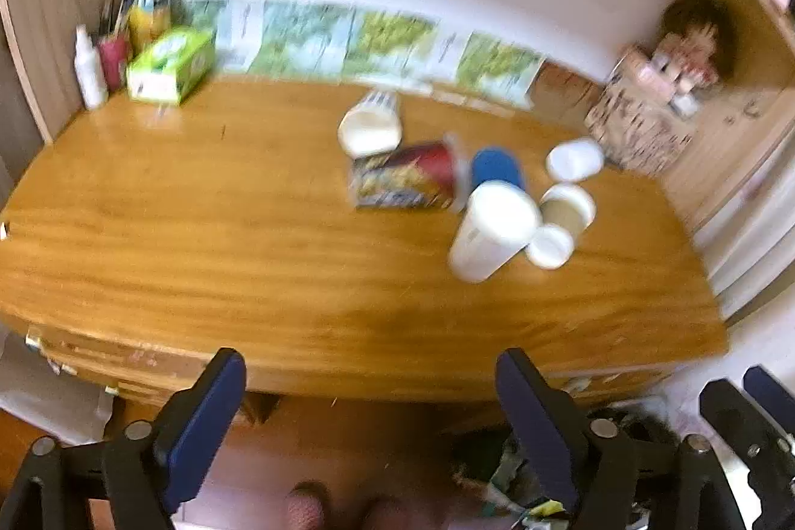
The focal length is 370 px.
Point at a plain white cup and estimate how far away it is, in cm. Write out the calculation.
Pixel: (501, 219)
Edge pixels: (463, 219), (519, 250)
Size in the image = √((519 − 463)² + (250 − 219)²) = 64 px
Real size ≈ 5.9 cm
Depth = focal length × real size / size in the image = 370 × 5.9 / 64 = 34.1 cm
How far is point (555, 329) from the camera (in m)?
0.365
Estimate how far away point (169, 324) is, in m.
0.291
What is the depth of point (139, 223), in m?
0.339
